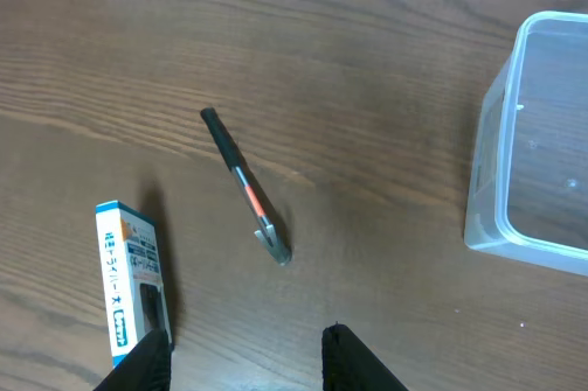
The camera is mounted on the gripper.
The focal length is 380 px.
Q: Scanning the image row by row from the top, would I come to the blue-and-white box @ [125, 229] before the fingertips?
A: Yes.
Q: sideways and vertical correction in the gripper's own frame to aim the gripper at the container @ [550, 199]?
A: Right by 268 mm, down by 71 mm.
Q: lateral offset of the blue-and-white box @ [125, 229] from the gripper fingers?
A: Left by 112 mm.
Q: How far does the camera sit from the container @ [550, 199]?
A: 347 mm.
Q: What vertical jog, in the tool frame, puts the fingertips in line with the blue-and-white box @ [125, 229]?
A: Down by 82 mm.
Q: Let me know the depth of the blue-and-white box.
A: 318 mm.
